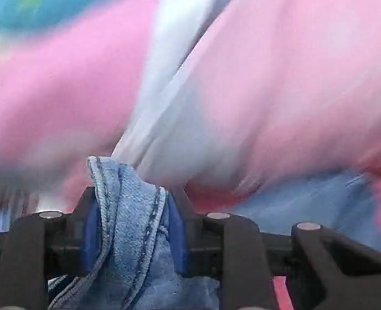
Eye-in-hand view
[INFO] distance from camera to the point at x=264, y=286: 2.8 in
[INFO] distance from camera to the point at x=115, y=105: 18.3 in
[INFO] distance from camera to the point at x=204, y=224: 4.0 in
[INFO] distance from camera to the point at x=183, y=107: 18.3 in
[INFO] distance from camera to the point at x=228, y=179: 20.3 in
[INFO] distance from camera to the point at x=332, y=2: 18.5 in
